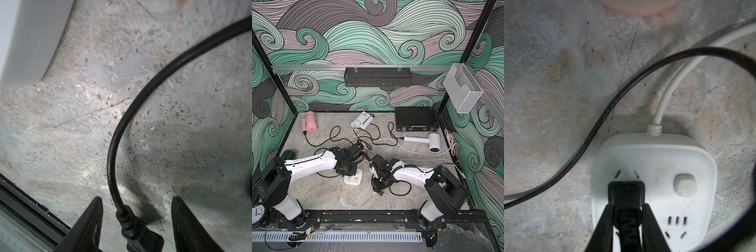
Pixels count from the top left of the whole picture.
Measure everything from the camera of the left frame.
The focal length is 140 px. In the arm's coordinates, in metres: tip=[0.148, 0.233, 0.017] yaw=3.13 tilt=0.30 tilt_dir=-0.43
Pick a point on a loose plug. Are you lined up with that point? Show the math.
Loose plug: pixel (138, 231)
Going straight down, the gripper lands at: (139, 190)
Gap right in the picture ≈ 0.004 m
Gap up in the picture ≈ -0.015 m
Picture right, in the arm's axes = (cos(yaw), sin(yaw)) = (cos(3.13), sin(3.13)) = (-1.000, 0.012)
Picture up, in the arm's axes = (-sin(yaw), cos(yaw)) = (-0.012, -1.000)
Move = gap right · picture right + gap up · picture up = 0.004 · (-1.000, 0.012) + (-0.015) · (-0.012, -1.000) = (-0.004, 0.015) m
Goal = tip + move = (0.148, 0.233) + (-0.004, 0.015) = (0.144, 0.248) m
Distance to move = √((-0.004)² + 0.015²) = 0.016 m
Lined up (within 0.02 m)? 0.016 < 0.02, so yes
